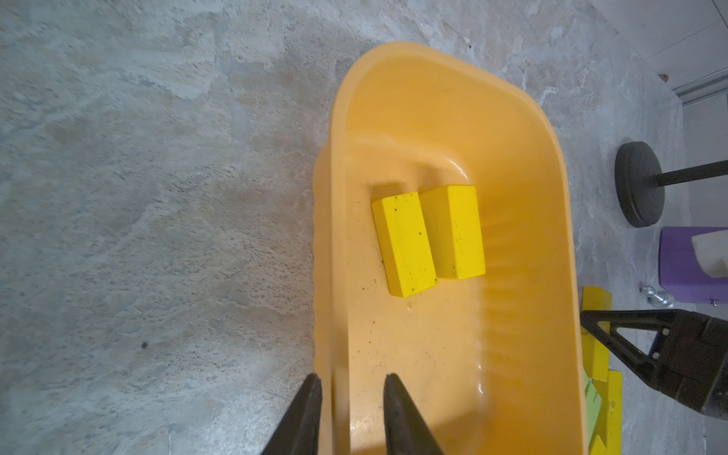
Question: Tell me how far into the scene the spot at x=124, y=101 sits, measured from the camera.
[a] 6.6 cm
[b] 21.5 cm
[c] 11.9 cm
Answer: c

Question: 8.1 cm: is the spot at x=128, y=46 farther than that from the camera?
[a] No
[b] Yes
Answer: b

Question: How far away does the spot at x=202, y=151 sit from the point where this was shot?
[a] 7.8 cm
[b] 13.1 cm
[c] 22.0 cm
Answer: b

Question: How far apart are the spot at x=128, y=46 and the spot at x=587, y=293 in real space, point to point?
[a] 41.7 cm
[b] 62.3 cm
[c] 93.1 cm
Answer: a

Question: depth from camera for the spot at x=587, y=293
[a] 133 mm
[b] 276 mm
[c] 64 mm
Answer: b

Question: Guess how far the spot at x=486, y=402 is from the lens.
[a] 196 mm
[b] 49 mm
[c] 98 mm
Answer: a

